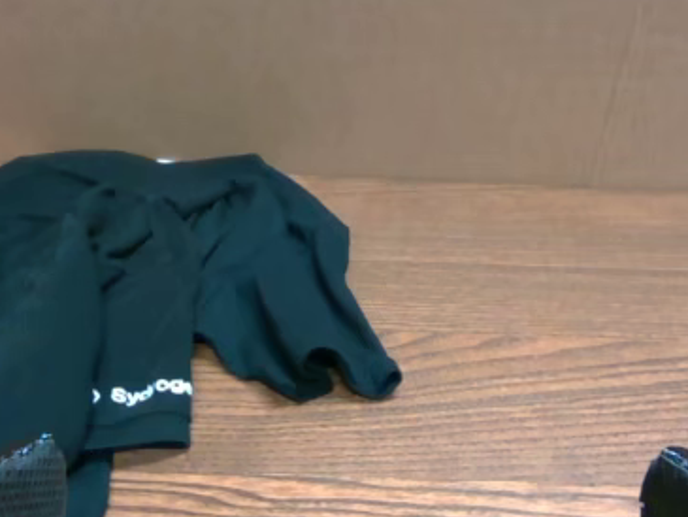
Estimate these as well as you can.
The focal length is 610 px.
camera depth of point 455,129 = 59.0 cm
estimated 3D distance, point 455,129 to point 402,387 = 31.6 cm
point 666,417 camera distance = 34.1 cm
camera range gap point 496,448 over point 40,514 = 22.9 cm
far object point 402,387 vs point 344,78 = point 344,78
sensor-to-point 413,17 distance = 53.2 cm
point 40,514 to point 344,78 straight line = 52.0 cm
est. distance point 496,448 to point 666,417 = 10.5 cm
